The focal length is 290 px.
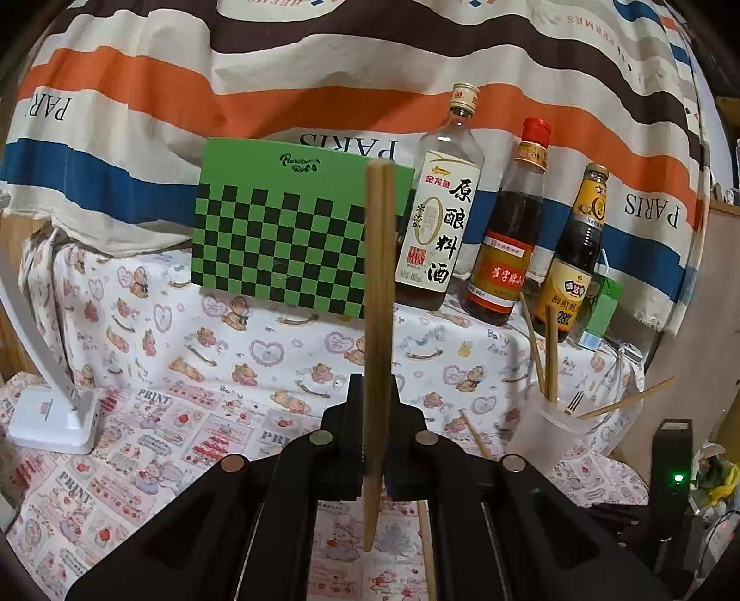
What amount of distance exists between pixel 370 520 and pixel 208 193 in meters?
0.25

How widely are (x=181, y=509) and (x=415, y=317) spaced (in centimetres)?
25.6

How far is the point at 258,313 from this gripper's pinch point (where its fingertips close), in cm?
17.2

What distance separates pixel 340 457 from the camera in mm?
75

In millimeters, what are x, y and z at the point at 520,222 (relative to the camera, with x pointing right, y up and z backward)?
(171, 97, -277)

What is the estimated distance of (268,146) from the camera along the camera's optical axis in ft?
0.60

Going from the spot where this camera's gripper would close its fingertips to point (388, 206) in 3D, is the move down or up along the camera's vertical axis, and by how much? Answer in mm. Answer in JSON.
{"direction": "up", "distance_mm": 58}

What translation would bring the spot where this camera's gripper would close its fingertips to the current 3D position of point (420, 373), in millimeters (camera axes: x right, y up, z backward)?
(58, -37, -172)

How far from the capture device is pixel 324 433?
0.08 metres

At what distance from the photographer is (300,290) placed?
0.771 ft

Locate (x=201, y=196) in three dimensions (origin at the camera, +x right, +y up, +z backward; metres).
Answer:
(-0.140, 0.094, -0.195)

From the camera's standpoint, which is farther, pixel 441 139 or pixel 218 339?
pixel 218 339

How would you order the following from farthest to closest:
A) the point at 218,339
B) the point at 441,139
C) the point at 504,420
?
1. the point at 504,420
2. the point at 218,339
3. the point at 441,139

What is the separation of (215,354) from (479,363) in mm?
295

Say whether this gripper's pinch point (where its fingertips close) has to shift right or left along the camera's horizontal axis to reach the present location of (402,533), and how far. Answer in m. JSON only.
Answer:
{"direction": "right", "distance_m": 0.030}

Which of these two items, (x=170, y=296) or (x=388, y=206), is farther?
(x=170, y=296)

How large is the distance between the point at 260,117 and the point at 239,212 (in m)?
0.13

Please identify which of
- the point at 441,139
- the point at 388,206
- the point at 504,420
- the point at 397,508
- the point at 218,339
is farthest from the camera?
the point at 504,420

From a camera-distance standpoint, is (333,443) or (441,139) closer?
(333,443)

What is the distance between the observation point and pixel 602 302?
29.9 cm

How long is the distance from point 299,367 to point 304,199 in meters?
0.17

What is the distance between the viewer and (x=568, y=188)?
0.27 metres

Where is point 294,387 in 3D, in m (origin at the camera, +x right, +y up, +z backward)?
(-0.081, -0.087, -0.299)

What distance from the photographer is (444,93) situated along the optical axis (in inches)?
11.19

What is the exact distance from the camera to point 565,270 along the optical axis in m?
0.29

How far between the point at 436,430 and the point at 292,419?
0.18m

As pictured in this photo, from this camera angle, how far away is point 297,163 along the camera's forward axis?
0.630 ft
